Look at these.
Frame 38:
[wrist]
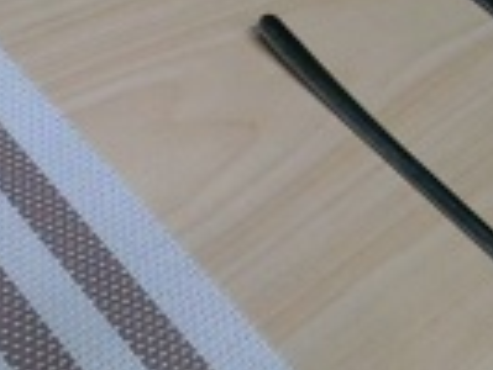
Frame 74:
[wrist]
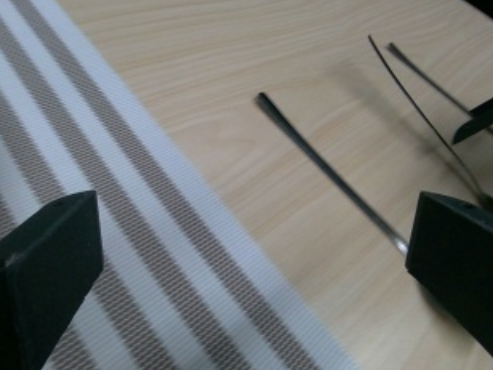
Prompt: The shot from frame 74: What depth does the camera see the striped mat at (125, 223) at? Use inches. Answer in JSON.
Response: {"result_in": 6.0}

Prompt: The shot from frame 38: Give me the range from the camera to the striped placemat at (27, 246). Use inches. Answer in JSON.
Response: {"result_in": 6.7}

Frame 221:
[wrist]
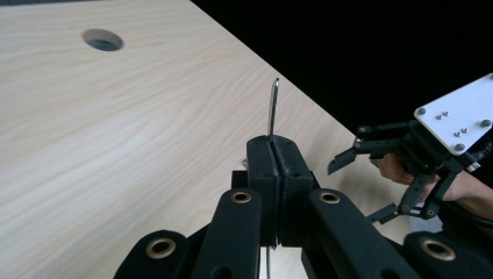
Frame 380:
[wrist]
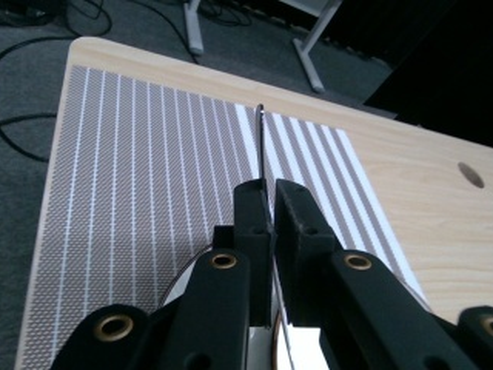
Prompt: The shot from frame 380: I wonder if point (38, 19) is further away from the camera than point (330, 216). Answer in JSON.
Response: {"result": true}

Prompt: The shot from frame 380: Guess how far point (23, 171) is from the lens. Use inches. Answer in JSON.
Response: {"result_in": 34.5}

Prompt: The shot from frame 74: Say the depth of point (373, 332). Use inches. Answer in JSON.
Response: {"result_in": 6.4}

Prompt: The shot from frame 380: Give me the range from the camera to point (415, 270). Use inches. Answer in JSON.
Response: {"result_in": 12.5}

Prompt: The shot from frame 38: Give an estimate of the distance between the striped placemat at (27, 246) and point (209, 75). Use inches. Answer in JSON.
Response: {"result_in": 3.0}

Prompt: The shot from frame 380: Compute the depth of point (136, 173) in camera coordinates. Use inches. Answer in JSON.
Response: {"result_in": 9.6}

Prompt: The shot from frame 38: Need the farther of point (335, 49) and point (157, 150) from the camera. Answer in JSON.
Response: {"result": "point (335, 49)"}

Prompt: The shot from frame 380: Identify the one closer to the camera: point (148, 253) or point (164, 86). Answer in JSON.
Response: {"result": "point (148, 253)"}

